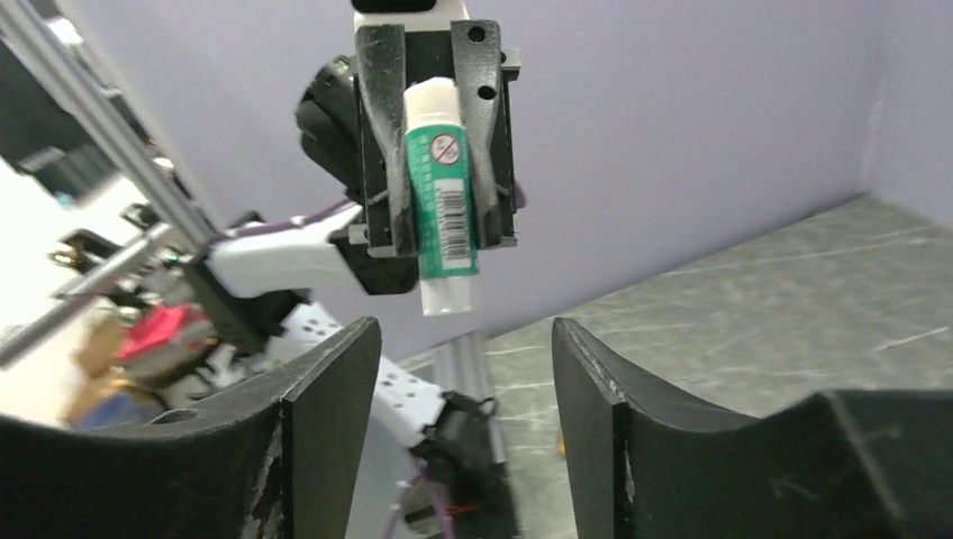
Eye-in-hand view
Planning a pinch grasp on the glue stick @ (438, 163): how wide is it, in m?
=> 0.02 m
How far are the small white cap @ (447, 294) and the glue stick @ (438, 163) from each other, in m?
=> 0.04 m
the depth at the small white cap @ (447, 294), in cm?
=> 15 cm
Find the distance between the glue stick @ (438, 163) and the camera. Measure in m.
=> 0.15 m
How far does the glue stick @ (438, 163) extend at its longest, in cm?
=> 8 cm
